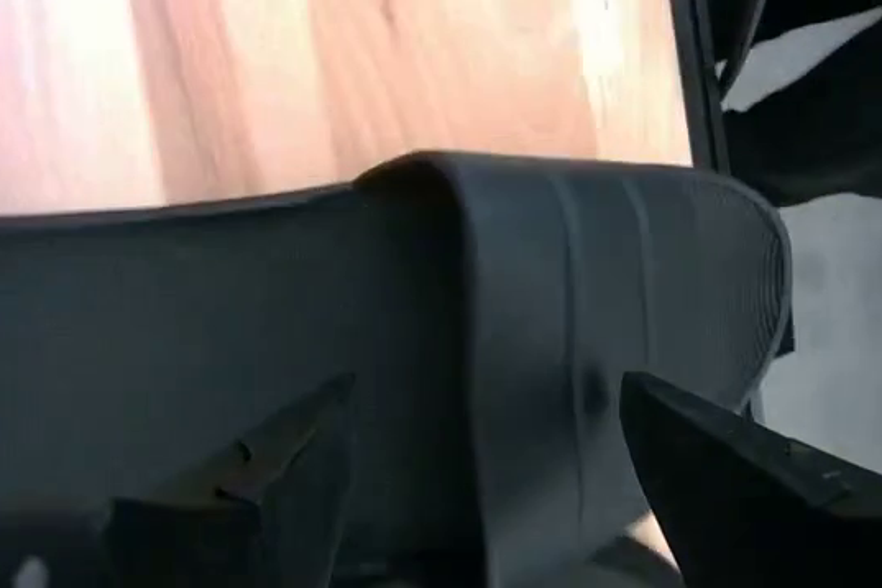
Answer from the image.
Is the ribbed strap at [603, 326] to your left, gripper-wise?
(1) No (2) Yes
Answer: 1
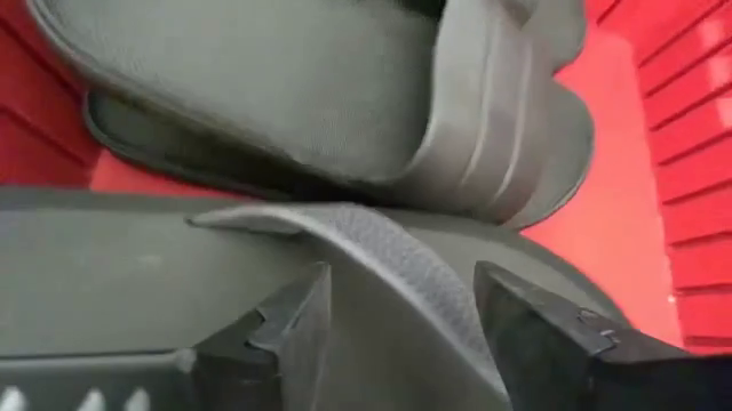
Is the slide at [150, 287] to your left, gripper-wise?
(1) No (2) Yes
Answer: 2
